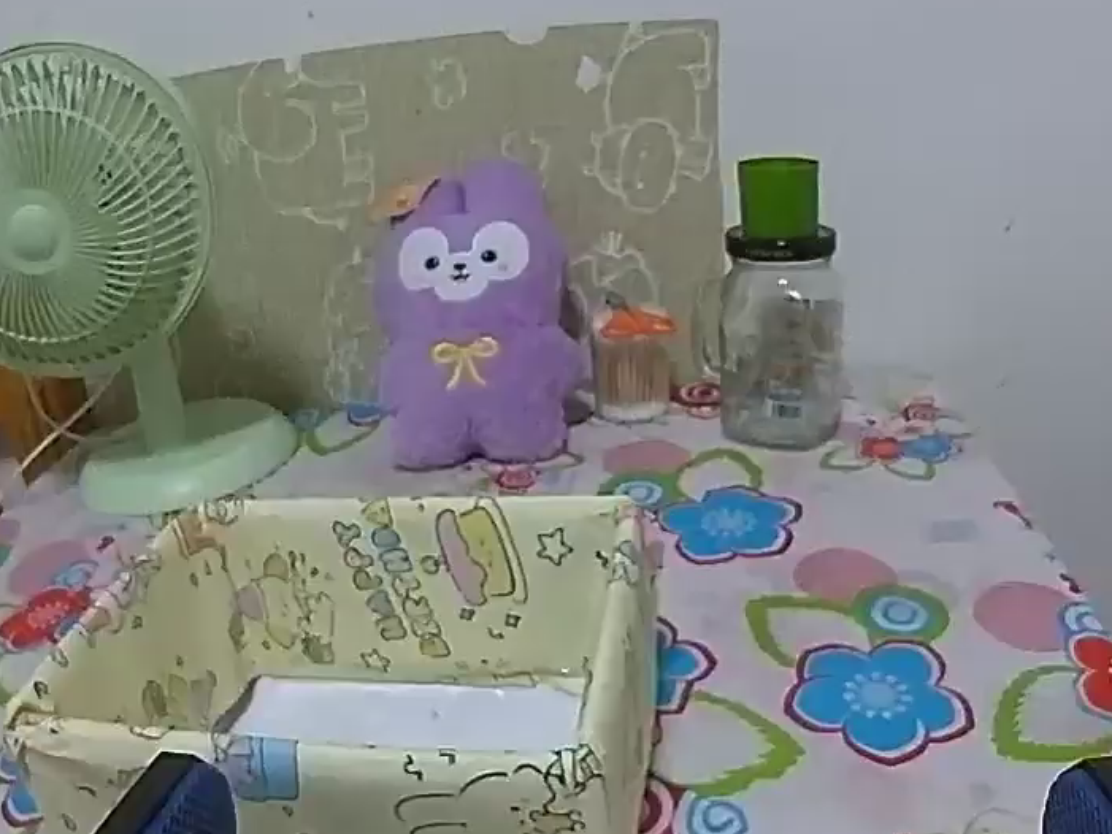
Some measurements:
If you number the objects in this photo along a horizontal line so that the green lid at (781, 189) gets a smaller number than the purple plush toy at (481, 368), do you start counting from the right or left? Right.
Shifting the green desk fan at (57, 197) which way, right or left in the camera view, would widen the horizontal gap between it and the purple plush toy at (481, 368)? Left.
